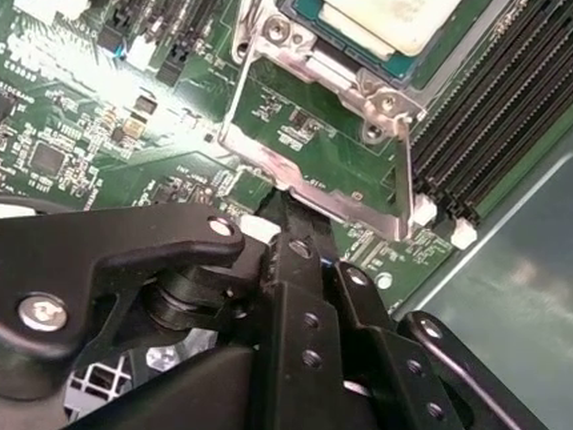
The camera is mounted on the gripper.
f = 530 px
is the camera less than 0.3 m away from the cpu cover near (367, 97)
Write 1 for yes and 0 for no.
1
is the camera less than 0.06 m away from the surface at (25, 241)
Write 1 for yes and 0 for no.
0
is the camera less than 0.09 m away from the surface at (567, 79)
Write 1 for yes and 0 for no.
0
